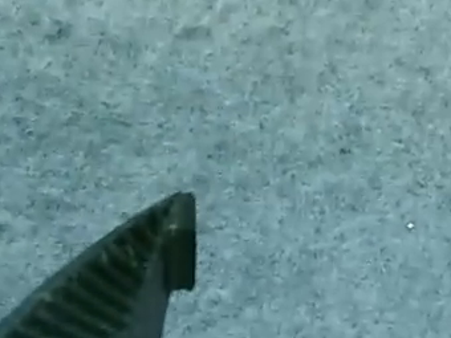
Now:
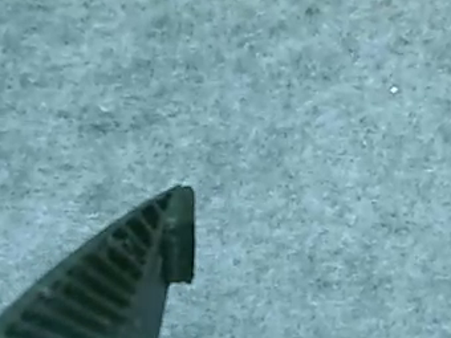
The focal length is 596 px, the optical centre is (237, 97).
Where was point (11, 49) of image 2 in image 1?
[91, 155]
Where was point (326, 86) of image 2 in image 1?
[354, 217]
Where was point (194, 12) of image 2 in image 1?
[248, 141]
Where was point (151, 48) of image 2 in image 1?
[209, 167]
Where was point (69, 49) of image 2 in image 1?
[140, 161]
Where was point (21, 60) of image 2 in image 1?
[98, 165]
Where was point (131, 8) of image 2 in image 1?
[197, 132]
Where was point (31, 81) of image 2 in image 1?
[103, 184]
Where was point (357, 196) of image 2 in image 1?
[375, 322]
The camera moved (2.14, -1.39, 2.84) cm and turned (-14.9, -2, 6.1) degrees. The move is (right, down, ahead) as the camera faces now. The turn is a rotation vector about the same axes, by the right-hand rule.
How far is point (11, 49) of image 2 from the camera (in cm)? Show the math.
Match in image 1: (91, 155)
Lens distortion: small
With the camera's turn undone = (91, 155) rotated by (14.9, 2, -6.1) degrees = (111, 14)
Shift in x = 111 - 11 = 100 px
Pixels from centre = 111 - 237 = -126 px
Depth = (focal length * move right - pixels from centre * move ahead) / shift = (596 * 2.14 - (-126) * 2.84) / 100 = (1275.44 - (-357.84)) / 100 = 1633.28 / 100 = 16.3 cm
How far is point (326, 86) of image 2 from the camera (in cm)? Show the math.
Match in image 1: (354, 217)
Lens distortion: small
With the camera's turn undone = (354, 217) rotated by (14.9, 2, -6.1) degrees = (378, 47)
Shift in x = 378 - 326 = 52 px
Pixels from centre = 378 - 237 = 141 px
Depth = (focal length * move right - pixels from centre * move ahead) / shift = (596 * 2.14 - 141 * 2.84) / 52 = (1275.44 - 400.44) / 52 = 875 / 52 = 16.8 cm
